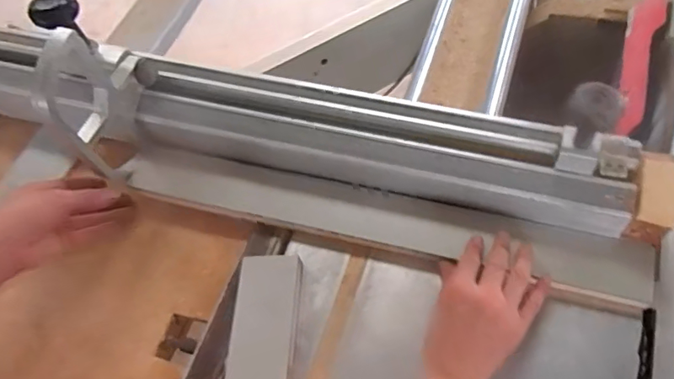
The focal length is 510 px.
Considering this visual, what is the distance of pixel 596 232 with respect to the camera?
19.44 inches

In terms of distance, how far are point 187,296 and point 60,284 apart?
149mm

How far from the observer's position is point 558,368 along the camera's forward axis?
45.0 cm

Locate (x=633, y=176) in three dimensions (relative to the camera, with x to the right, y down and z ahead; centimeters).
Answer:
(29.6, -1.4, 47.3)

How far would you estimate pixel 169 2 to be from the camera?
85.1 centimetres

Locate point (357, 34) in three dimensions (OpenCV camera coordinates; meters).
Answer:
(0.068, -0.452, 1.535)

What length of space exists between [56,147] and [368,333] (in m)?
0.499

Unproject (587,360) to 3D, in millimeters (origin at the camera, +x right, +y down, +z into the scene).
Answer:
(241, 165, 451)

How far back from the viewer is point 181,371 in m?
0.543

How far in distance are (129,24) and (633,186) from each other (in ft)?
2.501

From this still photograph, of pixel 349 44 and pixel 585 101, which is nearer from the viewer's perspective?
pixel 585 101

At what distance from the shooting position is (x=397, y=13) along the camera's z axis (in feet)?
5.042

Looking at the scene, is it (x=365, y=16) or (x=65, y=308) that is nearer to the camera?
(x=65, y=308)

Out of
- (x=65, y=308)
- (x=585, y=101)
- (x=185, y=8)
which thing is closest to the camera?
(x=585, y=101)

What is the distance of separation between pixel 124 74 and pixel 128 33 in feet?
0.854

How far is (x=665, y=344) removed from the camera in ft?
1.482

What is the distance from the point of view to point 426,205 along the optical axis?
1.827ft

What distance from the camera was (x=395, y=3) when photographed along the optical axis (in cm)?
154.0

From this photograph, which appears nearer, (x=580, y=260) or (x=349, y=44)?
(x=580, y=260)

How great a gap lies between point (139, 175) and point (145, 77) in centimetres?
11.5

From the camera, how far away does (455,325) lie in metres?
0.433

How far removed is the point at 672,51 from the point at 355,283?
0.529 meters

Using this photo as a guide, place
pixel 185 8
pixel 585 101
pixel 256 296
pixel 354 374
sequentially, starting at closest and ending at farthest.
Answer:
pixel 585 101
pixel 354 374
pixel 256 296
pixel 185 8
